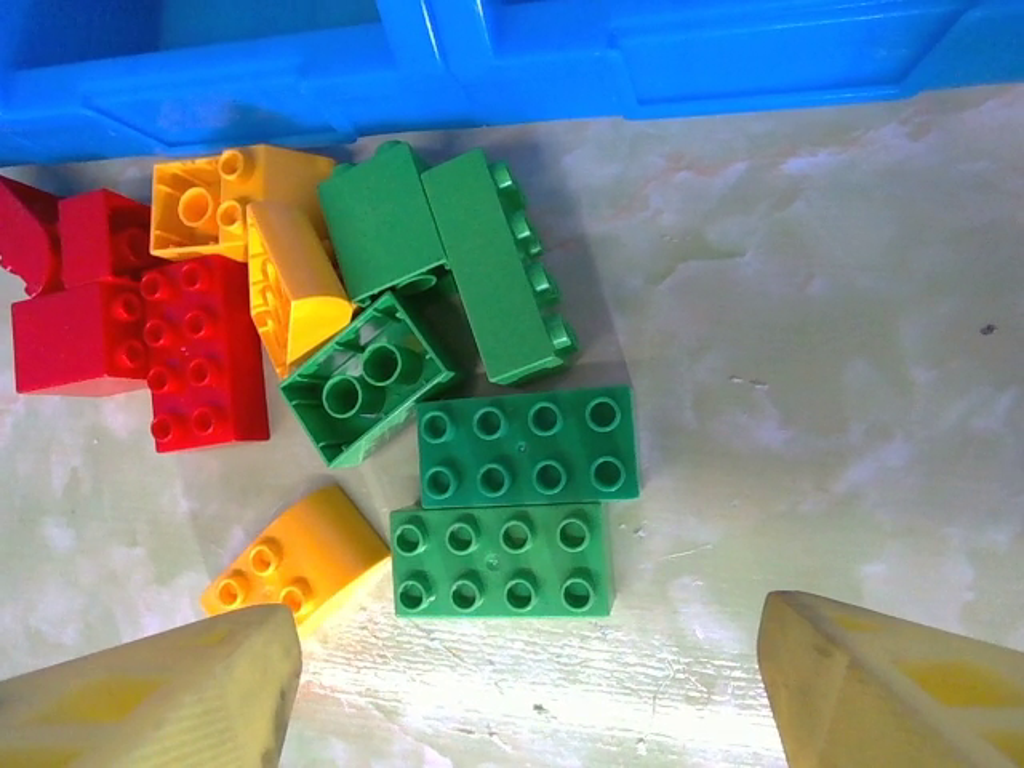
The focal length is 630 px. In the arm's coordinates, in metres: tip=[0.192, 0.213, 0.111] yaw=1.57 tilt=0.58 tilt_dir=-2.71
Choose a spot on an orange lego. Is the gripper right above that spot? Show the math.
Orange lego: at (300, 304)
Where the gripper would land: (605, 541)
Offset right in the picture ≈ -0.072 m
Offset up in the picture ≈ 0.065 m
Picture right, in the arm's axes = (cos(yaw), sin(yaw)) = (cos(1.57), sin(1.57)) = (0.001, 1.000)
Picture up, in the arm's axes = (-sin(yaw), cos(yaw)) = (-1.000, 0.001)
Move = offset right · picture right + offset up · picture up = -0.072 · (0.001, 1.000) + 0.065 · (-1.000, 0.001) = (-0.065, -0.072) m
Goal = tip + move = (0.192, 0.213) + (-0.065, -0.072) = (0.127, 0.141) m
Distance to move = √((-0.065)² + (-0.072)²) = 0.097 m
Lined up (within 0.02 m)? 0.097 ≥ 0.02, so no
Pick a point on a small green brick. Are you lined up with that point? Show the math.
Small green brick: at (560, 447)
Where the gripper would land: (605, 541)
Offset right in the picture ≈ -0.012 m
Offset up in the picture ≈ 0.026 m
Picture right, in the arm's axes = (cos(yaw), sin(yaw)) = (cos(1.57), sin(1.57)) = (0.001, 1.000)
Picture up, in the arm's axes = (-sin(yaw), cos(yaw)) = (-1.000, 0.001)
Move = offset right · picture right + offset up · picture up = -0.012 · (0.001, 1.000) + 0.026 · (-1.000, 0.001) = (-0.026, -0.012) m
Goal = tip + move = (0.192, 0.213) + (-0.026, -0.012) = (0.166, 0.201) m
Distance to move = √((-0.026)² + (-0.012)²) = 0.029 m
Lined up (within 0.02 m)? 0.029 ≥ 0.02, so no
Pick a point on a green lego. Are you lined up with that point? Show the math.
Green lego: at (509, 560)
Where the gripper would land: (605, 541)
Offset right in the picture ≈ -0.027 m
Offset up in the picture ≈ -0.006 m
Picture right, in the arm's axes = (cos(yaw), sin(yaw)) = (cos(1.57), sin(1.57)) = (0.001, 1.000)
Picture up, in the arm's axes = (-sin(yaw), cos(yaw)) = (-1.000, 0.001)
Move = offset right · picture right + offset up · picture up = -0.027 · (0.001, 1.000) + (-0.006) · (-1.000, 0.001) = (0.006, -0.027) m
Goal = tip + move = (0.192, 0.213) + (0.006, -0.027) = (0.198, 0.186) m
Distance to move = √(0.006² + (-0.027)²) = 0.028 m
Lined up (within 0.02 m)? 0.028 ≥ 0.02, so no
